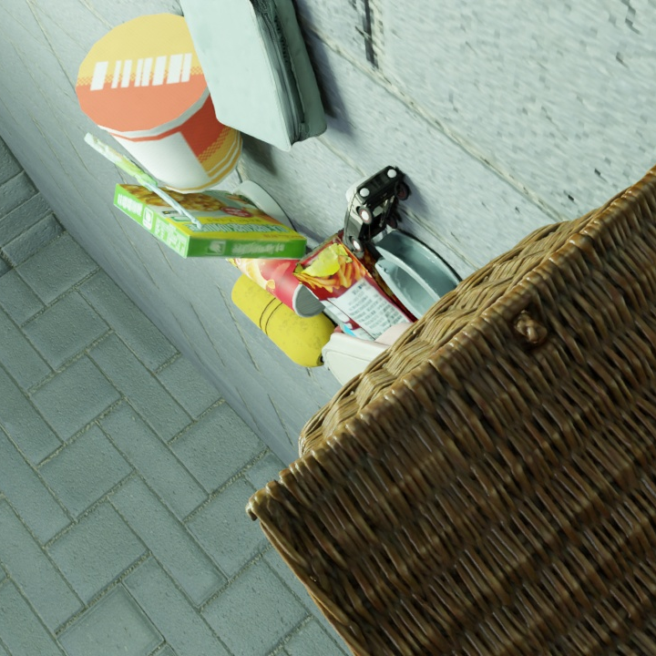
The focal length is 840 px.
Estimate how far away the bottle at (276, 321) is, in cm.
106.0
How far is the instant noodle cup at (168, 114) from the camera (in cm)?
76.7
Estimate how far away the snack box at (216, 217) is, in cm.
84.3
